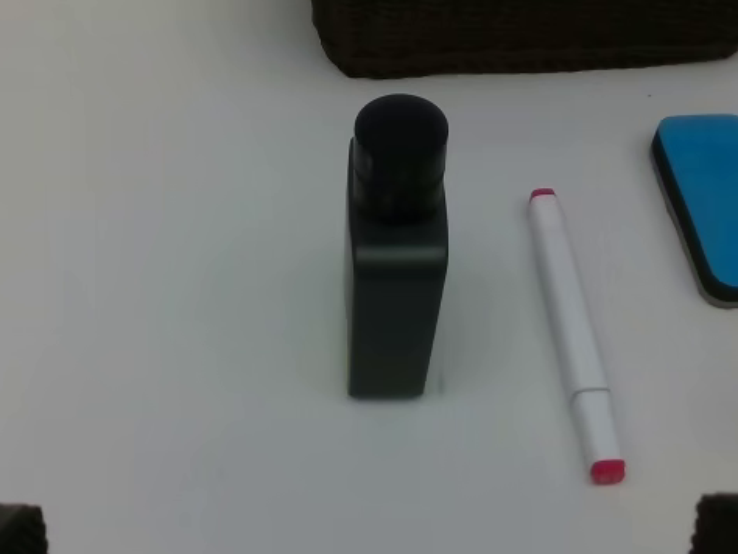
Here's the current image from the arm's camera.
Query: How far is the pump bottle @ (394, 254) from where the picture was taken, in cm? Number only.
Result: 33.2
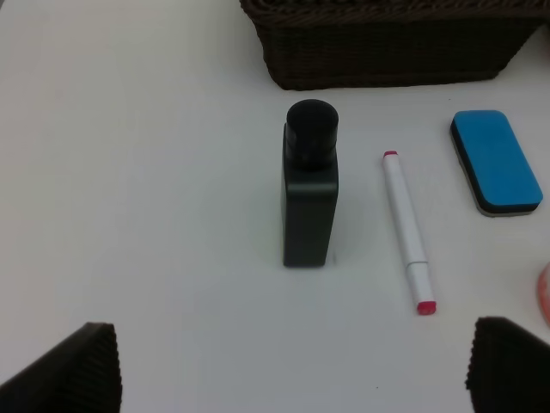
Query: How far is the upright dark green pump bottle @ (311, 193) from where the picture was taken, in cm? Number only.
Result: 33.2
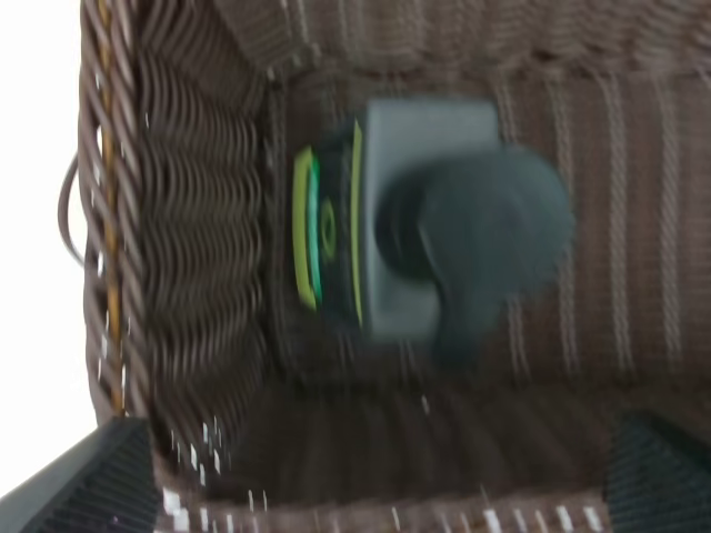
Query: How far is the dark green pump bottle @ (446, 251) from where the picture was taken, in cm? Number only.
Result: 13.4
